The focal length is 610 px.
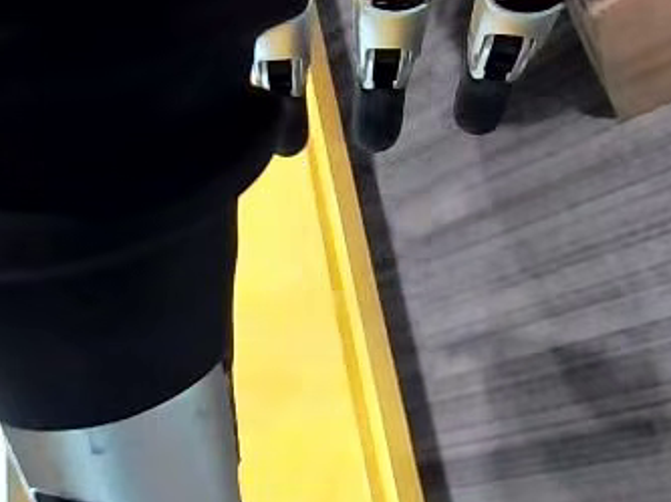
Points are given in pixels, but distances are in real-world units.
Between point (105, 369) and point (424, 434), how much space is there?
2.043 ft

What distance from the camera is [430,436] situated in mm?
635

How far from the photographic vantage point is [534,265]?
62.9 cm

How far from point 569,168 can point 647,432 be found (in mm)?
257

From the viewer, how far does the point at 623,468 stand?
55.1 centimetres

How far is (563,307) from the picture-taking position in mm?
608

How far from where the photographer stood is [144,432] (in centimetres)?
5.8

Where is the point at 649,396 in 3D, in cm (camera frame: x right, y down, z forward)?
(27.2, 12.7, 55.7)

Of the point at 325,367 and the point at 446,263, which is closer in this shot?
the point at 325,367

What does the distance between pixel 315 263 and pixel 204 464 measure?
0.448m

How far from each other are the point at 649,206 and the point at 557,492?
27.5 centimetres

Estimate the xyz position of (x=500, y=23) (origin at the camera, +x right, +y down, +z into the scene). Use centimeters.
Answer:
(3.7, -5.1, 14.6)

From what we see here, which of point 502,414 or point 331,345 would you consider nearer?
point 331,345

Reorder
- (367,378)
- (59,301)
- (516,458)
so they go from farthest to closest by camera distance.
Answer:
(516,458) > (367,378) > (59,301)

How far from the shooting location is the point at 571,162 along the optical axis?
0.638m

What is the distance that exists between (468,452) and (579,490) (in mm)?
102

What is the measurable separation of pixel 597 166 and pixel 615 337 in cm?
16.6

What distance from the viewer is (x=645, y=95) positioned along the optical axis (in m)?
0.583

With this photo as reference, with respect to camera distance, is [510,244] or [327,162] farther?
[510,244]

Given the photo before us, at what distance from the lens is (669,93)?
0.588 m

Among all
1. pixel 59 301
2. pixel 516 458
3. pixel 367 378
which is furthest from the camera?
pixel 516 458

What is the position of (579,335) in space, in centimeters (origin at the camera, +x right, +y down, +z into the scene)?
(22.6, 8.0, 59.5)

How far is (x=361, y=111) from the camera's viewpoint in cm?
19.6
